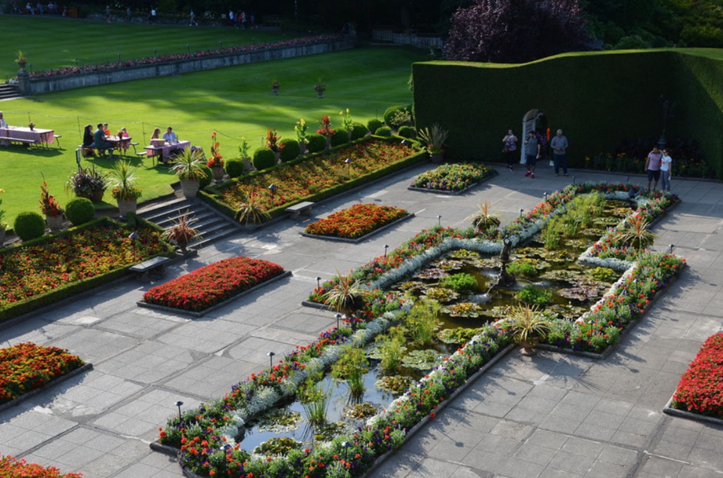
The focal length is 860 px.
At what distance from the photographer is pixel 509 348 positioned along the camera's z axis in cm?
1758

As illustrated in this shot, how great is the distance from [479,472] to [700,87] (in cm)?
2168

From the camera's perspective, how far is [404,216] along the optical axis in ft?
88.7

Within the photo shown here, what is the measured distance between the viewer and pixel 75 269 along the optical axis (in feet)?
71.1

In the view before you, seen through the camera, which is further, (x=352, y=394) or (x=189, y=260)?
(x=189, y=260)

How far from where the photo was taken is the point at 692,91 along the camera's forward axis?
30.8 meters

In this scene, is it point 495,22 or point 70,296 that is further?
point 495,22

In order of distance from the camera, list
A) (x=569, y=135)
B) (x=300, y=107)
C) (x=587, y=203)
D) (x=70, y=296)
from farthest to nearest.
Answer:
(x=300, y=107)
(x=569, y=135)
(x=587, y=203)
(x=70, y=296)

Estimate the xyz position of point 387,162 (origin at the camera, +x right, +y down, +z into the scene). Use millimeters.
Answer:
(992, -2956, 33180)

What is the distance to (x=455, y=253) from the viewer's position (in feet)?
77.6

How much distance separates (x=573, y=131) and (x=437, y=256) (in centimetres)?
1202

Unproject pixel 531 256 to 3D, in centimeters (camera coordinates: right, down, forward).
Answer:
(461, 47, 2331)

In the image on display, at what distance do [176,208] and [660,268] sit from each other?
13.9 meters

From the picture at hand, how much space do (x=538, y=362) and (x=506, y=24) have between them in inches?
911

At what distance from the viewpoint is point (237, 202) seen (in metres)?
27.0

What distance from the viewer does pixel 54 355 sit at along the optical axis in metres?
16.9

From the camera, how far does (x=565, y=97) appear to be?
3260 cm

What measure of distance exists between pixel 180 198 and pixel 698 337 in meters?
15.7

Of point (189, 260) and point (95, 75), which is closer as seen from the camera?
point (189, 260)

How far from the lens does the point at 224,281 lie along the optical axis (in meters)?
20.9

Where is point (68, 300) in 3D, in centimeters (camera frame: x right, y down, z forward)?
(-716, 150, 2078)

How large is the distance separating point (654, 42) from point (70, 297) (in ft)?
161

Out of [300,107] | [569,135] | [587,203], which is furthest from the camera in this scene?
[300,107]
